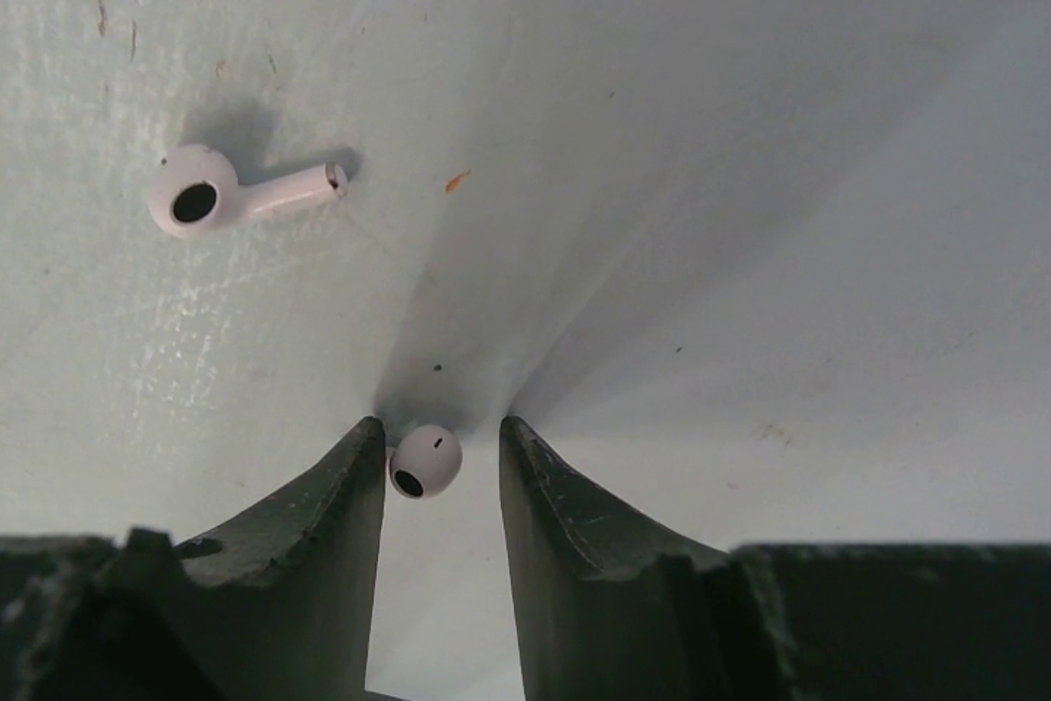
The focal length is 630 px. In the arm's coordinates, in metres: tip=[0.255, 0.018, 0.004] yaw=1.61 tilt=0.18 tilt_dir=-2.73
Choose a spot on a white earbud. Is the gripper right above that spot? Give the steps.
White earbud: pixel (425, 463)
Going straight down, the gripper lands at: (438, 426)
Gap right in the picture ~ -0.002 m
Gap up in the picture ~ 0.001 m
Picture right, in the arm's axes = (cos(yaw), sin(yaw)) = (cos(1.61), sin(1.61)) = (-0.039, 0.999)
Picture up, in the arm's axes = (-sin(yaw), cos(yaw)) = (-0.999, -0.039)
Move = gap right * picture right + gap up * picture up = -0.002 * (-0.039, 0.999) + 0.001 * (-0.999, -0.039) = (-0.001, -0.002) m
Goal = tip + move = (0.255, 0.018) + (-0.001, -0.002) = (0.254, 0.016) m
Distance to move = sqrt((-0.001)**2 + (-0.002)**2) = 0.002 m
Lined up (within 0.02 m)? 0.002 < 0.02, so yes
